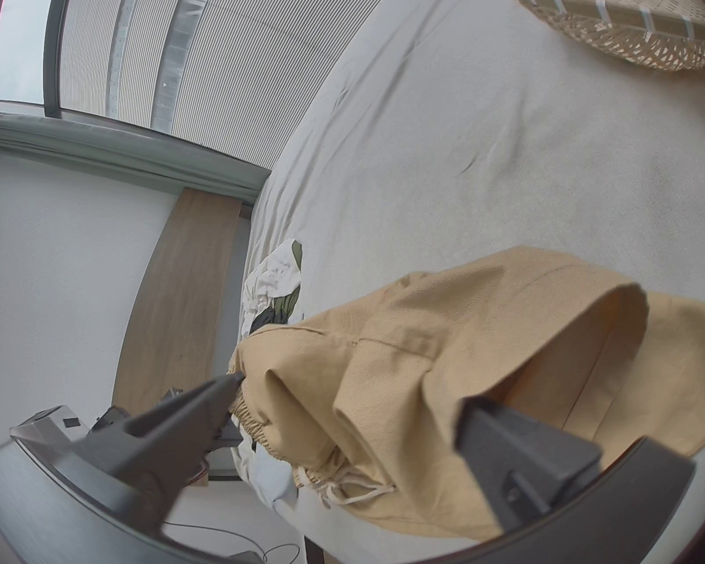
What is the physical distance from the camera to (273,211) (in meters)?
0.804

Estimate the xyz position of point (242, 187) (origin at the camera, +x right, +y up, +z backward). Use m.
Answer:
(-0.653, 0.562, -1.196)

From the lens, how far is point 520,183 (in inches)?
6.24

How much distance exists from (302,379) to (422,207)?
0.708ft

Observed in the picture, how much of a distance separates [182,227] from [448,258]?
1293mm

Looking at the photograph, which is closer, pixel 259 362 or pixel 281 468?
pixel 259 362

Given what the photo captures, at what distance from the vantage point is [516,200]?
162 millimetres

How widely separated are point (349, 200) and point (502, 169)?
10.18 inches

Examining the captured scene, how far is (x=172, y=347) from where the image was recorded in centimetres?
75.5

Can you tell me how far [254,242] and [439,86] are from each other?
0.982 meters

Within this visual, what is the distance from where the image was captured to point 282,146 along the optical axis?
3.733 feet

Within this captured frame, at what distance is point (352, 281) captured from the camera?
13.43 inches

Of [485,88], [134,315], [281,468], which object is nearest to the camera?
[485,88]

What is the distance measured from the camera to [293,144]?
0.875m

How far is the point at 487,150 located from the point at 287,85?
1145mm

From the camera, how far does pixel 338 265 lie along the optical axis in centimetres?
38.0

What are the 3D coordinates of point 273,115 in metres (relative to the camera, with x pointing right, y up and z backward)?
(-0.402, 0.874, -0.965)

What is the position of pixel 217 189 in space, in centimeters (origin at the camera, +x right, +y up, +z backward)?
(-80.9, 55.1, -116.2)

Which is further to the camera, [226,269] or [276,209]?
[226,269]

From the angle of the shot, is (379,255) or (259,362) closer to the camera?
(259,362)

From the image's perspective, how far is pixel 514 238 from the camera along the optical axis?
16.3 centimetres

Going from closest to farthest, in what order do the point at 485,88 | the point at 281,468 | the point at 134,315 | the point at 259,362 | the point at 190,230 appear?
the point at 259,362
the point at 485,88
the point at 281,468
the point at 134,315
the point at 190,230

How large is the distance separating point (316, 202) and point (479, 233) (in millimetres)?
394
